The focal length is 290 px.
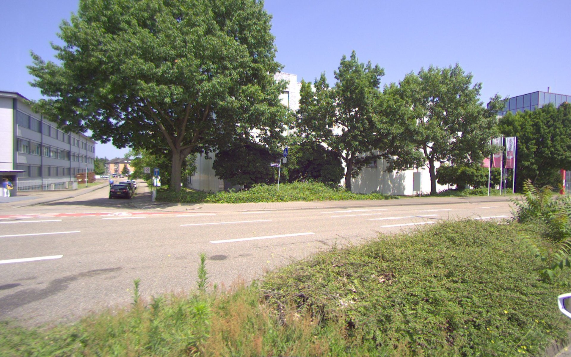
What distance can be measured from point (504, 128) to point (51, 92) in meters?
51.1

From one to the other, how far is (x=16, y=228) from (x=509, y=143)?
1911 inches

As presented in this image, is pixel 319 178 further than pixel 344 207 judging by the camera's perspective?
Yes

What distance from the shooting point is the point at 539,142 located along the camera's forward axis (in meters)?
39.0

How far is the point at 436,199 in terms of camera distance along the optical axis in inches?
942

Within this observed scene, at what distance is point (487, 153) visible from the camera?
35.5 meters

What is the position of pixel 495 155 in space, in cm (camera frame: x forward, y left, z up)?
(3749, -2657, 305)

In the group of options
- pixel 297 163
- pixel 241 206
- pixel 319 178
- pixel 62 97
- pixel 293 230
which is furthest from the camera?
pixel 319 178

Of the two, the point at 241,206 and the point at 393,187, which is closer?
the point at 241,206

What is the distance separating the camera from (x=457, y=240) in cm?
359

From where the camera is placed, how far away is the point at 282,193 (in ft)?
65.4

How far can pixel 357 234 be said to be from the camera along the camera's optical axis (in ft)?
26.6

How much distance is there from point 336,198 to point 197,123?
1231cm

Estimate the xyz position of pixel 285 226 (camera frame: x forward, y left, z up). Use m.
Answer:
(9.66, 0.09, -1.44)

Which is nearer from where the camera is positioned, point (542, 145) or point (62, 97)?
point (62, 97)

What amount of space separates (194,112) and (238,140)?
22.3 ft

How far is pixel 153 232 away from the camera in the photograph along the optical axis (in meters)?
8.14

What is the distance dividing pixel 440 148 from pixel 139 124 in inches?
1085

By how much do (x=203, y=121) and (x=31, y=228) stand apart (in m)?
14.5

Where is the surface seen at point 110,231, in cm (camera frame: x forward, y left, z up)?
(833, 505, -140)

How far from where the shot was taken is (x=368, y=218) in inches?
473

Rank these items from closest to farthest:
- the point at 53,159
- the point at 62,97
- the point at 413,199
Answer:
the point at 62,97
the point at 413,199
the point at 53,159

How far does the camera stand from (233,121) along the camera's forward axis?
20.0 m
